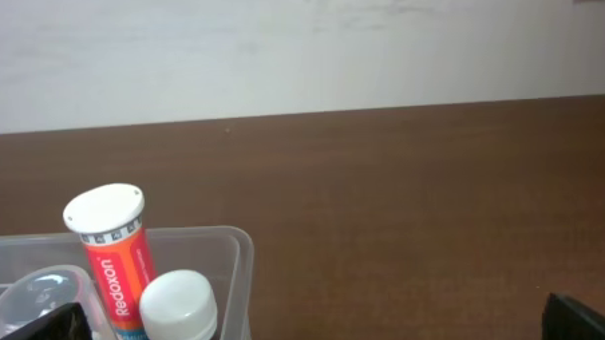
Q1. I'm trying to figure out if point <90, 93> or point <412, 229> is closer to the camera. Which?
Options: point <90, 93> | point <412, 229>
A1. point <412, 229>

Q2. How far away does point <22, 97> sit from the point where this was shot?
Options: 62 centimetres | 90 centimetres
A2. 62 centimetres

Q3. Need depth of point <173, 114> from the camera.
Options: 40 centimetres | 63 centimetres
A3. 63 centimetres

